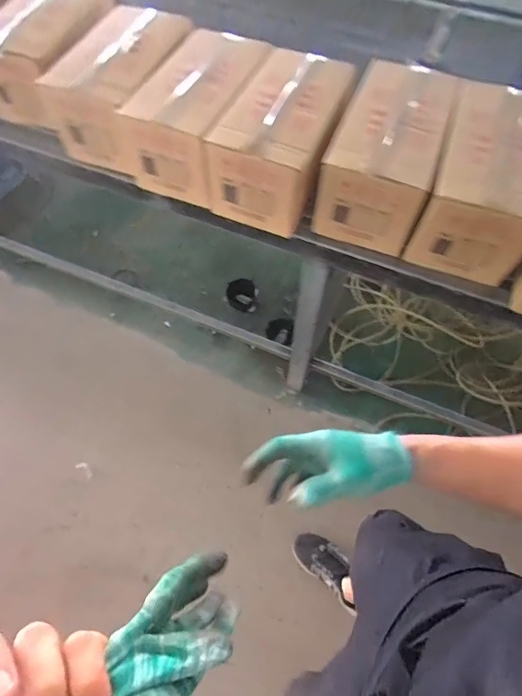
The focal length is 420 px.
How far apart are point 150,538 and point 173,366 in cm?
58.0

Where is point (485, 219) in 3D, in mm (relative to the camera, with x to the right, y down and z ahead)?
(357, -205, 667)

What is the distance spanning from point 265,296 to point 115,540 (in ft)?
3.289

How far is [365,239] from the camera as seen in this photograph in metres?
0.806

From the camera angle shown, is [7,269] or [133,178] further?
[7,269]

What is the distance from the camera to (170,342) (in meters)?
1.634

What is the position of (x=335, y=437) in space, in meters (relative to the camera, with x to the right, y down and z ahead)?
(0.079, 0.096, 0.445)

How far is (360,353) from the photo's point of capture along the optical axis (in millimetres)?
1600

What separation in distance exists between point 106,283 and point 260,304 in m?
0.585

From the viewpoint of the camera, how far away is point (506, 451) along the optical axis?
415 mm

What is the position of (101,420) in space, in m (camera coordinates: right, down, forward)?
(-0.559, 0.252, 1.466)

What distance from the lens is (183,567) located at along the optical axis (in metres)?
0.302

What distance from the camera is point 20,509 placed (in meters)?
1.359

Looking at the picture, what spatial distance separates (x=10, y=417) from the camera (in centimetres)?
152.4

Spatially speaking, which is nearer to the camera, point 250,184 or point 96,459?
point 250,184

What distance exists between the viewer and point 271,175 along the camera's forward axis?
0.732m

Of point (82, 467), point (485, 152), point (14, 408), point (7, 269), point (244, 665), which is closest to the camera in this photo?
point (485, 152)

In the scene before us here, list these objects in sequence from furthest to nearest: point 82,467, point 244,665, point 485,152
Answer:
point 82,467
point 244,665
point 485,152

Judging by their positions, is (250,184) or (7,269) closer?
(250,184)

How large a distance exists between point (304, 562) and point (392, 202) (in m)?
1.016

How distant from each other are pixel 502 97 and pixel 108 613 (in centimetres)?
153.1

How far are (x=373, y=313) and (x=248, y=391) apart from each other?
1.742ft

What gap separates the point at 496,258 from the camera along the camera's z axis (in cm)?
72.5
